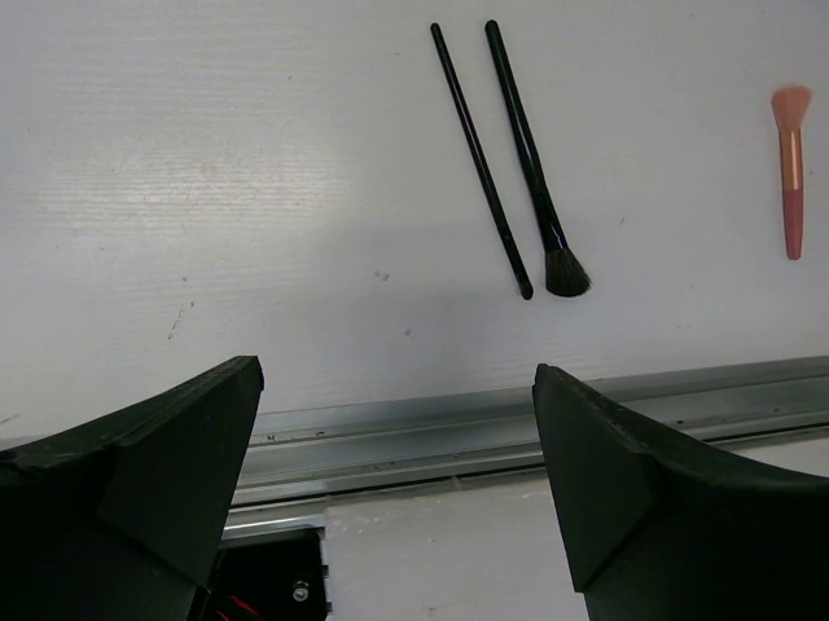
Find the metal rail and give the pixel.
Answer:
(518, 422)
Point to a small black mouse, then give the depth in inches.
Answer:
not visible
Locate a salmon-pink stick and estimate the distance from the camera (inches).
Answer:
(792, 168), 13.6 inches
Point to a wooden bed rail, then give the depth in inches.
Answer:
no wooden bed rail in view
